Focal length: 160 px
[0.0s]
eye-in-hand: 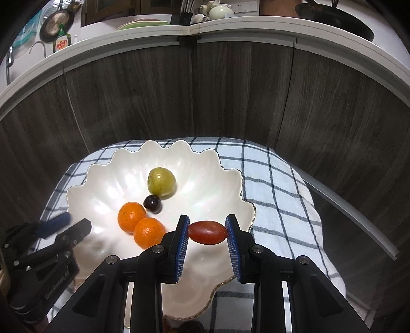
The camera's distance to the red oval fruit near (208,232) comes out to 4 inches.
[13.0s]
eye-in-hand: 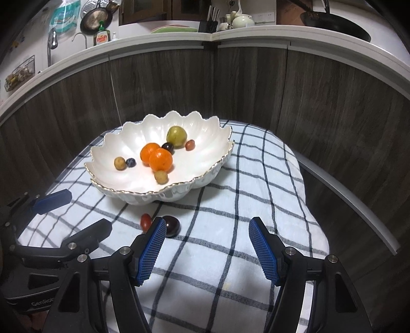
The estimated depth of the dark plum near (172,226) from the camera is 7 inches.
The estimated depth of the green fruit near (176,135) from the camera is 13 inches.
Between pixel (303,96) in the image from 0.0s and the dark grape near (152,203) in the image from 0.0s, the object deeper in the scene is pixel (303,96) in the image from 0.0s.
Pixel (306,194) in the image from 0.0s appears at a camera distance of 10 inches.
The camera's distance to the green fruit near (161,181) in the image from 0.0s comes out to 9 inches.
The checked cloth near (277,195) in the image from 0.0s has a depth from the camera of 10 inches.
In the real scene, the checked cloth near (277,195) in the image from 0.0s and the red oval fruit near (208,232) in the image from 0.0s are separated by 8 inches, point to point.
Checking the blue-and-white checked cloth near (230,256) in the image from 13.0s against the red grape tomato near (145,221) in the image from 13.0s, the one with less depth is the blue-and-white checked cloth.
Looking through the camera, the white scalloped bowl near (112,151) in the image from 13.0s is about 12 inches away.
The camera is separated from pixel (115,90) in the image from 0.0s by 15 inches.
